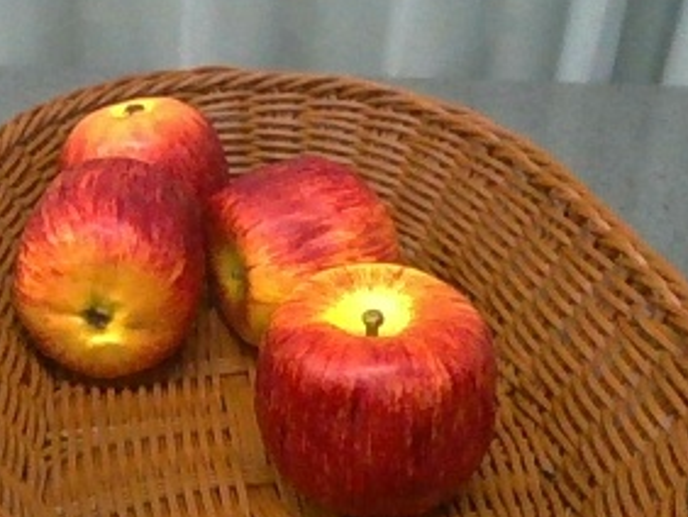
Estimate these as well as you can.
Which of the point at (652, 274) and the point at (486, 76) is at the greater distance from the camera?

The point at (486, 76) is more distant.

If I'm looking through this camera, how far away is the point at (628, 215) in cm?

About 51.9 cm.

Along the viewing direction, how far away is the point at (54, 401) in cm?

31.4 cm, roughly.

